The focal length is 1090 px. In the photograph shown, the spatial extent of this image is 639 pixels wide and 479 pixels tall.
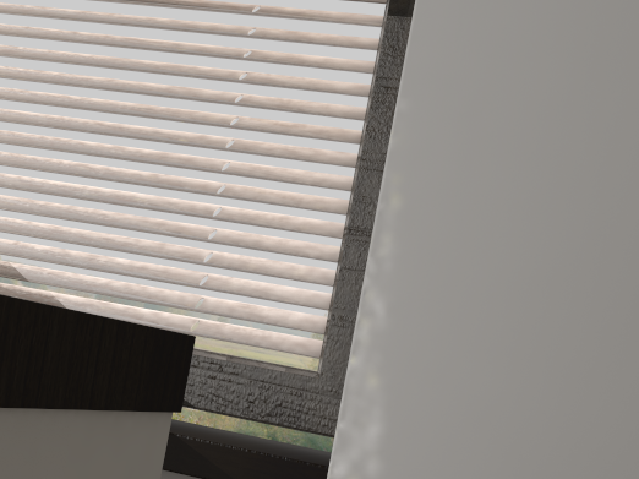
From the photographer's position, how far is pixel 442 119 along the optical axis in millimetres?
1254

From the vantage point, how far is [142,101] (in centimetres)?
1126

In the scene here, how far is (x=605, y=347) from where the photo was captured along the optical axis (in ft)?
3.82

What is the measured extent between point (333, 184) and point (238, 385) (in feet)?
1.06

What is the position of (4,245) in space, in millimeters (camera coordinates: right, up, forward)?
(-502, -10, 1723)

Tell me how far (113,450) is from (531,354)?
642mm

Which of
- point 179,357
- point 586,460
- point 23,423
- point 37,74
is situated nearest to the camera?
point 23,423

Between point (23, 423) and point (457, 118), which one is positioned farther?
point (457, 118)

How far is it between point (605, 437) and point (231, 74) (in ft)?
2.69

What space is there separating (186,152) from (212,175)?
0.39 metres

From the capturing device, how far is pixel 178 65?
67.0 inches

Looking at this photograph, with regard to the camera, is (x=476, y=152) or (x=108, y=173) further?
(x=108, y=173)

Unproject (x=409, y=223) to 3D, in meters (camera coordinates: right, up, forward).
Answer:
(0.10, 0.02, 1.24)

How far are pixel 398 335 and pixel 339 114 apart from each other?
0.48 metres

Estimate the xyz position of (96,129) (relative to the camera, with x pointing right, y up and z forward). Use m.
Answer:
(-0.35, 0.17, 1.70)

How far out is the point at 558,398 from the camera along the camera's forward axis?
1.17 m

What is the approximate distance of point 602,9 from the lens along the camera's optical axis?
48.3 inches

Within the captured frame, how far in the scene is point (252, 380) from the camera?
154 cm

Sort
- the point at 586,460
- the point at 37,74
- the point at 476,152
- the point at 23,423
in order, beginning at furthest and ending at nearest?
the point at 37,74 > the point at 476,152 > the point at 586,460 > the point at 23,423

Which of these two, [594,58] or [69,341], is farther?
[594,58]

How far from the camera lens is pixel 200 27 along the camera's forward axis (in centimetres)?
169

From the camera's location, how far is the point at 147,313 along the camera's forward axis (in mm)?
1646

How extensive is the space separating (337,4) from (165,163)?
1130 centimetres
